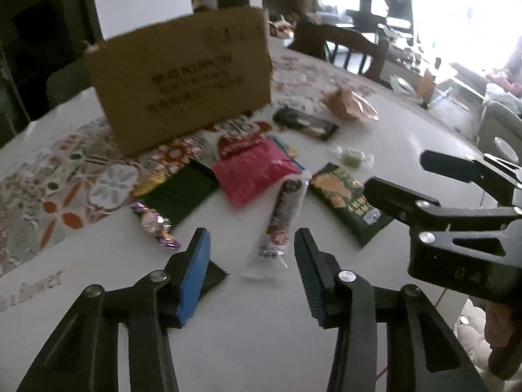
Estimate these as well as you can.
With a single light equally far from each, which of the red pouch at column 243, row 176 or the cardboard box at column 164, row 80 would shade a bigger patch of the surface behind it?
the cardboard box
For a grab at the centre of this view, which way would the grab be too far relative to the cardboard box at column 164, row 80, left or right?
right
